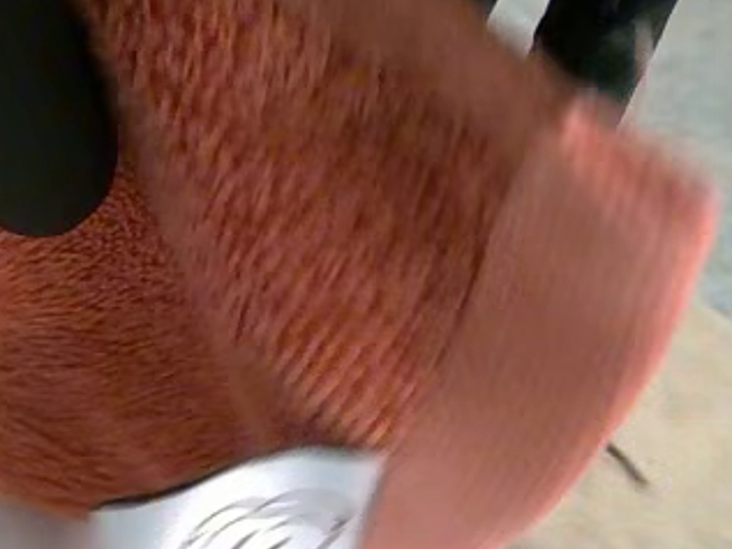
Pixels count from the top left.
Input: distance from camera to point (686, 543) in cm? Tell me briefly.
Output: Close to 24.2 centimeters.
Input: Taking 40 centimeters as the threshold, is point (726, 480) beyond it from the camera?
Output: No.
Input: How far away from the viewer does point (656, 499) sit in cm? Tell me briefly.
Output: 25.3 centimeters from the camera.
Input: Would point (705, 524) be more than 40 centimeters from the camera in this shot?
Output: No.
